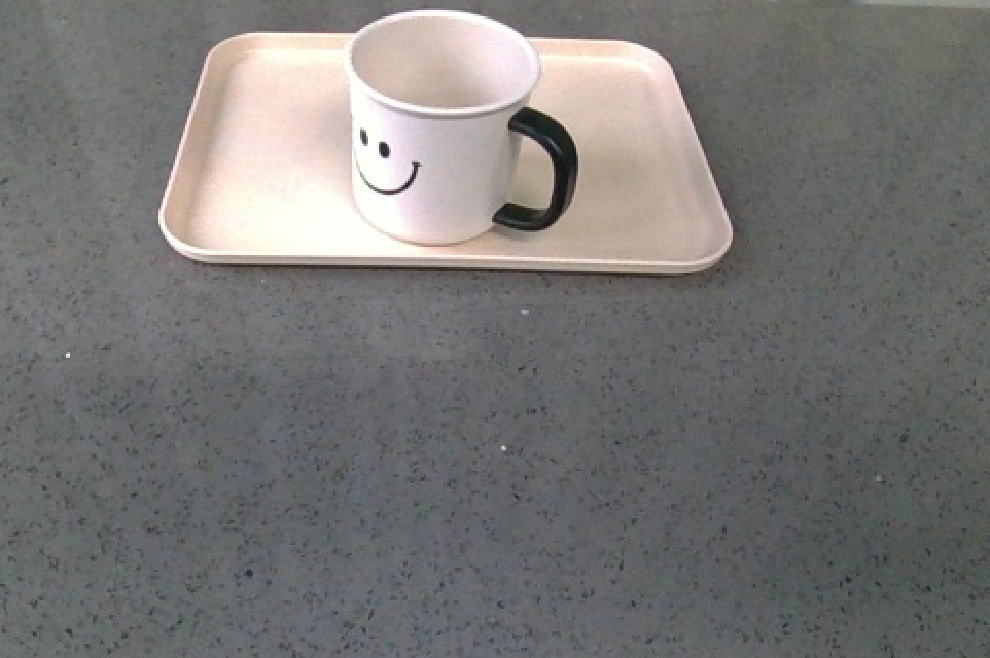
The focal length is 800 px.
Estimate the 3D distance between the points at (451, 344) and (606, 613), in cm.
14.7
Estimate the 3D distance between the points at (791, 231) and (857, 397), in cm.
11.8
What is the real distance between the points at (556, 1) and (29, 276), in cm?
44.2
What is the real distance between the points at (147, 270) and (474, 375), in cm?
18.5
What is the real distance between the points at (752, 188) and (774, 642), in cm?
28.5
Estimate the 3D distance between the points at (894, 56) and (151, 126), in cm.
52.5
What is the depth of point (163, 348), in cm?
39.3
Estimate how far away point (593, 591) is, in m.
0.318
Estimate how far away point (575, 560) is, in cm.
32.8
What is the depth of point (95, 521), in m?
0.333
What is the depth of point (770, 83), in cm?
55.6
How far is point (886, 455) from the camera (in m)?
0.364
